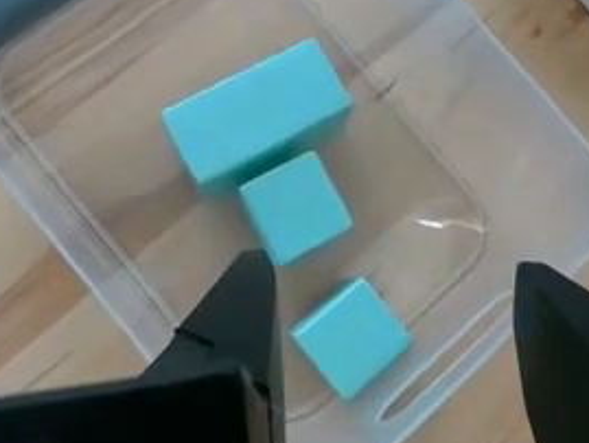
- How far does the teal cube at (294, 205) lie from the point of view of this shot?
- 239 millimetres.
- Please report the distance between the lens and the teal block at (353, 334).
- 234 millimetres.
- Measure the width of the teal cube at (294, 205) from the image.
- 29 millimetres.
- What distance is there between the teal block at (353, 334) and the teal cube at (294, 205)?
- 47 millimetres.
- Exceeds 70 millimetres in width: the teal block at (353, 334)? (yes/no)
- No.
